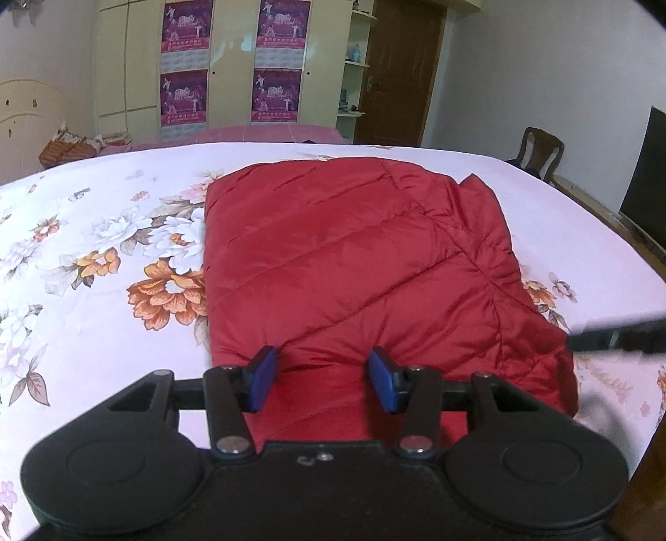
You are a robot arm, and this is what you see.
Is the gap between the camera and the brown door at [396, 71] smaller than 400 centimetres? yep
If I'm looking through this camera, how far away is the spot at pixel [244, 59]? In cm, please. 183.4 centimetres from the camera.
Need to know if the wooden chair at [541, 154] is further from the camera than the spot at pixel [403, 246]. yep
